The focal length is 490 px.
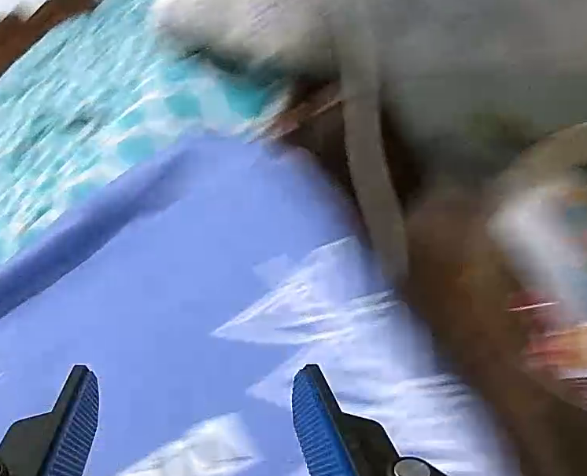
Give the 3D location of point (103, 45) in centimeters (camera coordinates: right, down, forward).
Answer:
(-73.2, -79.6, 174.7)

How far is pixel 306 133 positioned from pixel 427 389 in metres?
0.408

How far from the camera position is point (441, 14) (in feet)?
1.188

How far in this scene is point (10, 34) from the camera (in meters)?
1.842

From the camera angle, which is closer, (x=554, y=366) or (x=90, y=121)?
(x=554, y=366)

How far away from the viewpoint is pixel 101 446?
0.825 feet

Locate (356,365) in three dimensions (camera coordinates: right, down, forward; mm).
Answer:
(31, 59, 223)

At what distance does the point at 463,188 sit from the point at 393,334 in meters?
0.370

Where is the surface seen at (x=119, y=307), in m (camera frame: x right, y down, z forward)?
(-0.139, 0.056, 0.371)

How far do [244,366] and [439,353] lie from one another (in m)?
0.109

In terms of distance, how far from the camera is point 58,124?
1158 mm

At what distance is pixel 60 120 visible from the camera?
115.9 centimetres

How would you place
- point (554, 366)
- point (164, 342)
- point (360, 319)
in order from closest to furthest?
1. point (554, 366)
2. point (360, 319)
3. point (164, 342)

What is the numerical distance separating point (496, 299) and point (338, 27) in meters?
0.363

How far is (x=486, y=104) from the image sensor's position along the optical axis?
40.8 centimetres

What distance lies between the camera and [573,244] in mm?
238

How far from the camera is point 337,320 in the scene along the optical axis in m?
0.255

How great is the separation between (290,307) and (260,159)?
20.7cm

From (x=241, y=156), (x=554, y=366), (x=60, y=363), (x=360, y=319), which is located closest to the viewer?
(x=554, y=366)

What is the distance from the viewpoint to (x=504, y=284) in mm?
257

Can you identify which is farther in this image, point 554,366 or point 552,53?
point 552,53

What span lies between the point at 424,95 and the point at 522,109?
111 millimetres

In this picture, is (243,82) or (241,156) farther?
(243,82)
